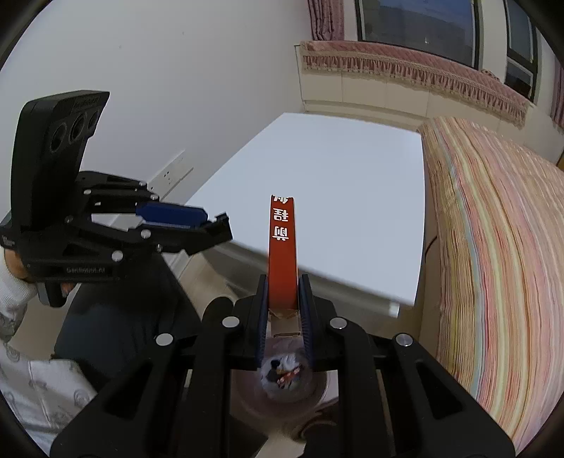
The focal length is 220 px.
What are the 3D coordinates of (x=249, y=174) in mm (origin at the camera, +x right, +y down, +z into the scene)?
(-54, -89, 350)

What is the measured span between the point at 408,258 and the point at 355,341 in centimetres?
18.7

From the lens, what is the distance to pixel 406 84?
1.11 meters

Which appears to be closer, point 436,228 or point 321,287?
point 321,287

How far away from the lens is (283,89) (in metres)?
1.27

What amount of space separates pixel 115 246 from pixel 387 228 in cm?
26.9

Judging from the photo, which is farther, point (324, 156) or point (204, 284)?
point (204, 284)

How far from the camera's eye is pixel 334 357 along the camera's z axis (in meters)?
0.06

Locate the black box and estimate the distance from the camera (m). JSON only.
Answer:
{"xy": [220, 234], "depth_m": 0.154}

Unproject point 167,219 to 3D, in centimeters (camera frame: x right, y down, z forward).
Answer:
(-9.4, -0.7, 16.1)

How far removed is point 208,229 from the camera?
6.07 inches

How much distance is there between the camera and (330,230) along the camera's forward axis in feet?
0.84

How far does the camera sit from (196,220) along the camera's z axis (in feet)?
0.56

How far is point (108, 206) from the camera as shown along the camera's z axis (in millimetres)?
140

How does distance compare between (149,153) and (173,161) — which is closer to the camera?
(149,153)

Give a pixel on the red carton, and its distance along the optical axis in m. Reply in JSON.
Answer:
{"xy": [282, 246], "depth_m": 0.127}

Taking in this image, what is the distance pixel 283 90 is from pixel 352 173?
4.248 feet

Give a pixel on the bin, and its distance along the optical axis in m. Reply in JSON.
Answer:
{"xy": [282, 394], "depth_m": 0.475}

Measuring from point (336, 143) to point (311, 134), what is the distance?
0.06 m

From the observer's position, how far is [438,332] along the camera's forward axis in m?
0.30
